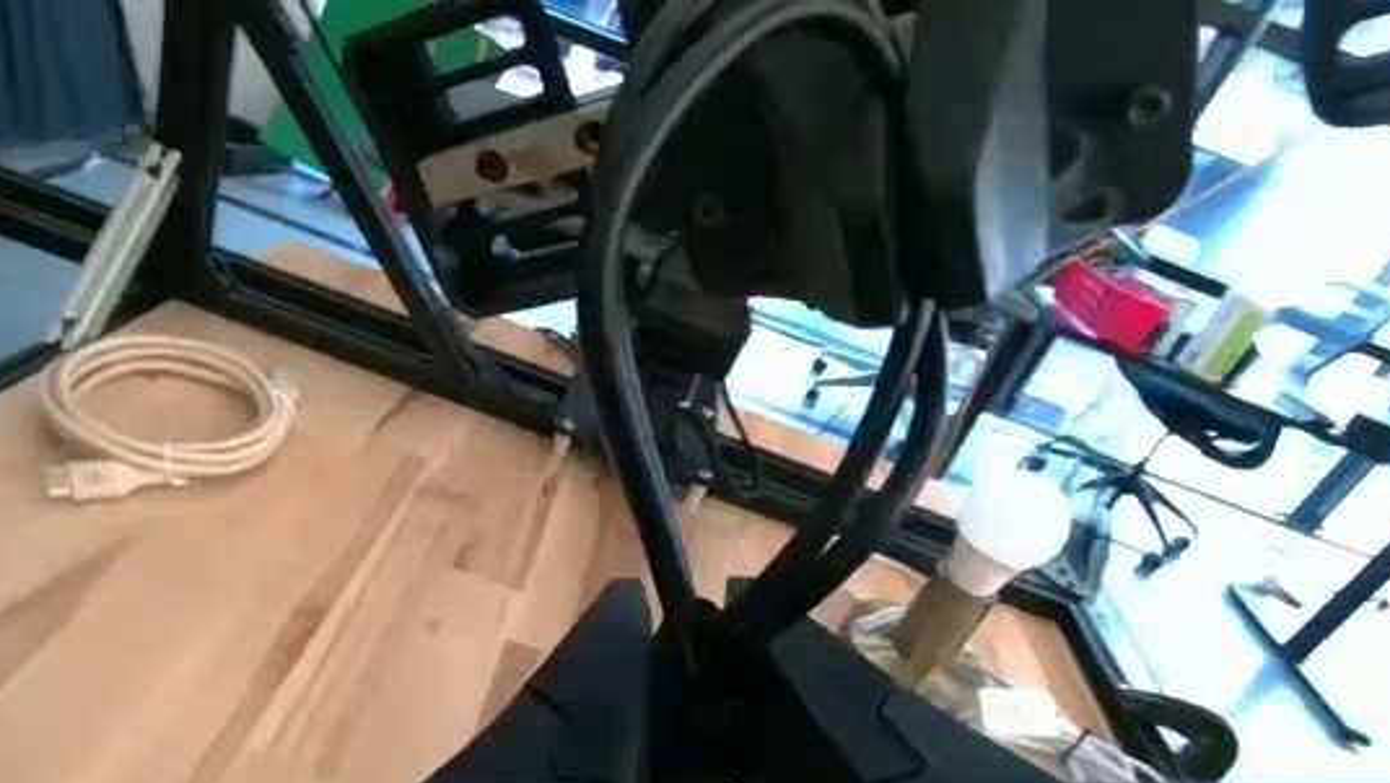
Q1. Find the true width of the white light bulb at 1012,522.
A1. approx. 2.2 inches

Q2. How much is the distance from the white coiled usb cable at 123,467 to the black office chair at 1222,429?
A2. approx. 133.9 inches

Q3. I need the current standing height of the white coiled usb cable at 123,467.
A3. approx. 0.8 inches

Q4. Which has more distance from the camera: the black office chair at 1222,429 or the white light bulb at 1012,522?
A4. the black office chair

